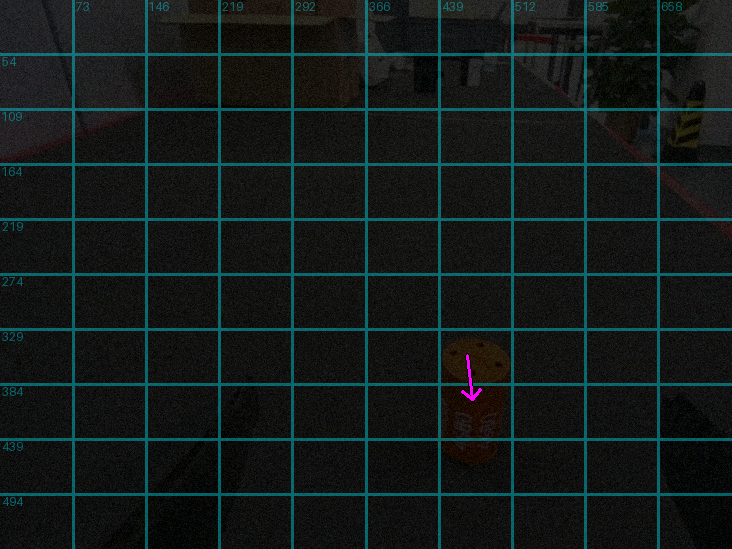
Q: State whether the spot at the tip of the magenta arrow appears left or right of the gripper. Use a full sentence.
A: Relative to the end effector, the spot at the tip of the magenta arrow falls on the right.
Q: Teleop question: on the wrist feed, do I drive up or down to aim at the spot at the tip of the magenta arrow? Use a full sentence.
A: In the wrist camera frame, the gripper points at the spot at the tip of the magenta arrow by going down.
